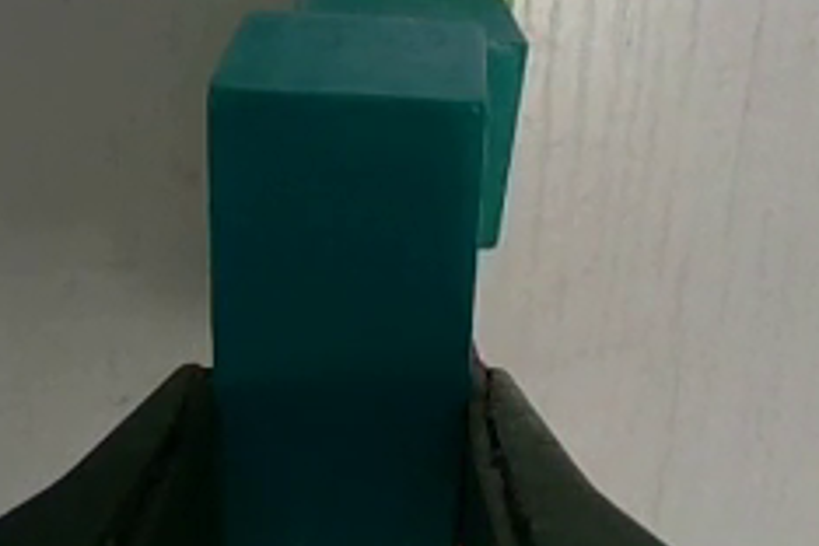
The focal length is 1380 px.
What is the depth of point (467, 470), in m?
0.12
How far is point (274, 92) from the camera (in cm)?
12.2
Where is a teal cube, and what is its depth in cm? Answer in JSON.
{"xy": [344, 120], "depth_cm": 12.3}
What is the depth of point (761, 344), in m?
0.23
